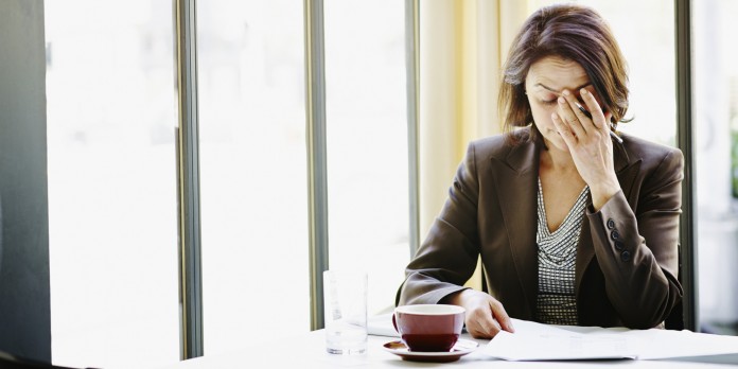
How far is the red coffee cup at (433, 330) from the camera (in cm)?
223.9
